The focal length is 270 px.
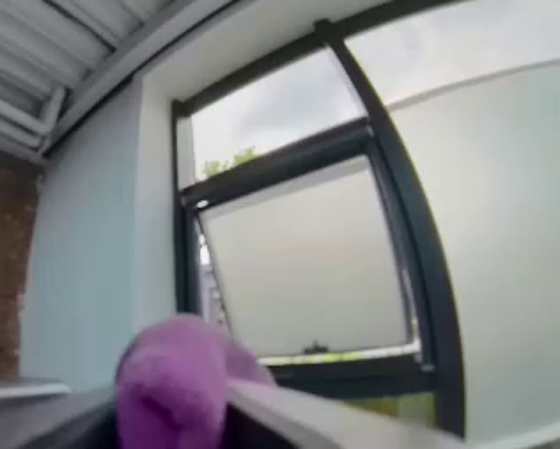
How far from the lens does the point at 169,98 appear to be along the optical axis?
1.469 meters

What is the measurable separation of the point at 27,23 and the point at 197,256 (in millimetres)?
1701

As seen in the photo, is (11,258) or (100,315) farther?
(11,258)

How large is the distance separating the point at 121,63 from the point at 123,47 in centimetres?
15.5

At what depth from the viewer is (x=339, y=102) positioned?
1217mm

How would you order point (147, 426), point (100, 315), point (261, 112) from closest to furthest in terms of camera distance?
point (147, 426) < point (100, 315) < point (261, 112)

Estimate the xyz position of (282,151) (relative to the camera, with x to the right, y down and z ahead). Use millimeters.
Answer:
(17, -288, 1096)

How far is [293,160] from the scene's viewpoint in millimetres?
1065

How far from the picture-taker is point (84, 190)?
44.76 inches

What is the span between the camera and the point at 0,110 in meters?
0.945

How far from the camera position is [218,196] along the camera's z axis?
1.153 meters

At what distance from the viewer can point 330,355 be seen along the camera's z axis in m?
1.121

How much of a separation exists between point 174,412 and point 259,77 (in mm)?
1610

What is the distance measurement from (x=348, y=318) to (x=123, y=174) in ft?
3.771

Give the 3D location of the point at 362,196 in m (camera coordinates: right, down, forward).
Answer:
(0.328, -0.113, 1.126)

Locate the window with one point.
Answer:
[312,275]

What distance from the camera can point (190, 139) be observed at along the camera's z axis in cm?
146.5

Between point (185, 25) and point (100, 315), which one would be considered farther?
point (185, 25)
